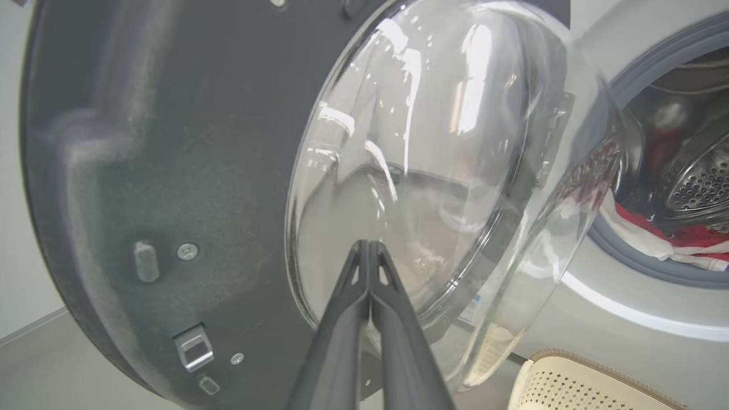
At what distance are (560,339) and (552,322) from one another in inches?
1.33

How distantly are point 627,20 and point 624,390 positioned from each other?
1.514ft

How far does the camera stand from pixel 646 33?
260mm

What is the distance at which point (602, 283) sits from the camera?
1.249ft

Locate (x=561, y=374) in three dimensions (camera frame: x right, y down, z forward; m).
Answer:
(0.292, 0.254, 0.398)

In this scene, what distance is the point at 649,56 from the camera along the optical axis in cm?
26.7

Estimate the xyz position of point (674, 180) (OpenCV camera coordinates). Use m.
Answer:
(0.395, -0.027, 0.334)

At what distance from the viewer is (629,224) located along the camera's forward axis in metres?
0.349

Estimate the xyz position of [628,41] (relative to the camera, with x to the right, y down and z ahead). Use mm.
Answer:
(273, -165, 270)

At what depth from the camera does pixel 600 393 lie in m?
0.379

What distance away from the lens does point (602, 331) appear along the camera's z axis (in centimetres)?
39.8

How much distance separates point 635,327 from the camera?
368 mm

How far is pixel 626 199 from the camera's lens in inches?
14.29

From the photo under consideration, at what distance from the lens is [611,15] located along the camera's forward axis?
26.4 centimetres

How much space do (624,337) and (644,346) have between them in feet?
0.085
